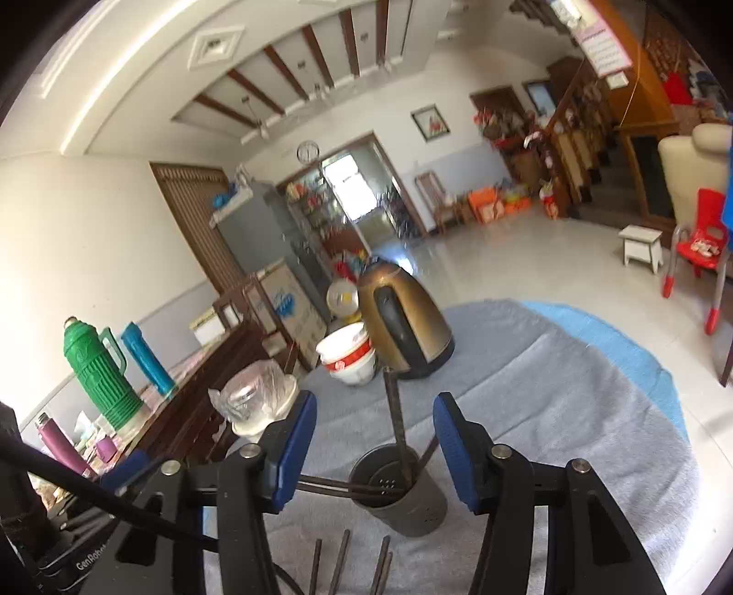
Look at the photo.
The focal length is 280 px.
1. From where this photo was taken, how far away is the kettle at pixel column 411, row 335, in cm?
I'd estimate 43.2 centimetres.
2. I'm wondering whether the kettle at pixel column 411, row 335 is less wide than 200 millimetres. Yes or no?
Yes
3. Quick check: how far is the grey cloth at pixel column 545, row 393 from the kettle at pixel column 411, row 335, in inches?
I'd say 8.8 inches.
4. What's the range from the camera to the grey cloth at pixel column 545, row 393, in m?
Its depth is about 0.335 metres.
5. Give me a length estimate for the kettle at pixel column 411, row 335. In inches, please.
9.1 inches or so.
